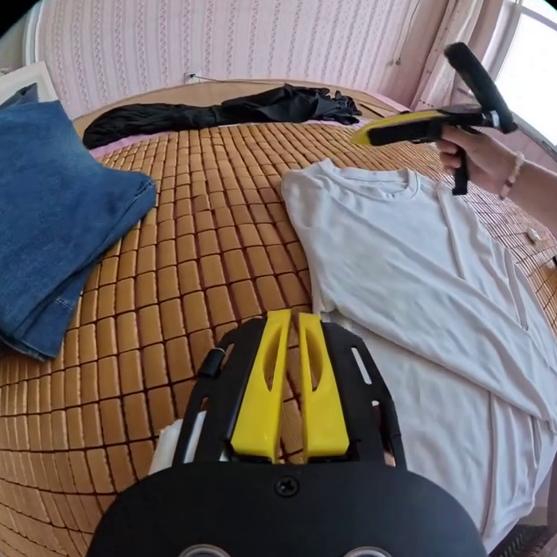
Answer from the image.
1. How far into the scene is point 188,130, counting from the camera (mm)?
528 mm
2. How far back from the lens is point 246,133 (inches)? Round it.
21 in
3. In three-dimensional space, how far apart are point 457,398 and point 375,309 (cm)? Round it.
15 cm
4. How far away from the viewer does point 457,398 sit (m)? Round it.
0.19 m
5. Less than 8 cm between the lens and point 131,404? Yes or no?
No
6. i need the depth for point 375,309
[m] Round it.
0.25 m
